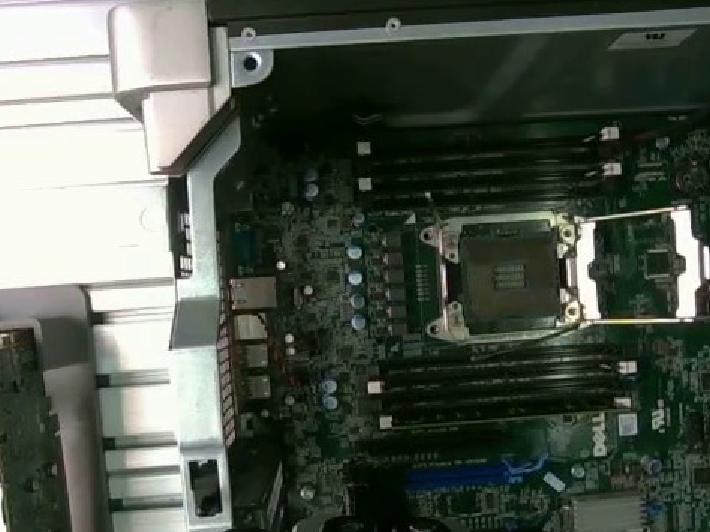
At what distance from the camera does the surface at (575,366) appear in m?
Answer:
0.352
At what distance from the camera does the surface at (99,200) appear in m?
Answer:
0.365
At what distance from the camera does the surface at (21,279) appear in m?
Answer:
0.362
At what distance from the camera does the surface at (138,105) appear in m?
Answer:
0.216
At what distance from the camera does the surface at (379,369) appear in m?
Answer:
0.339
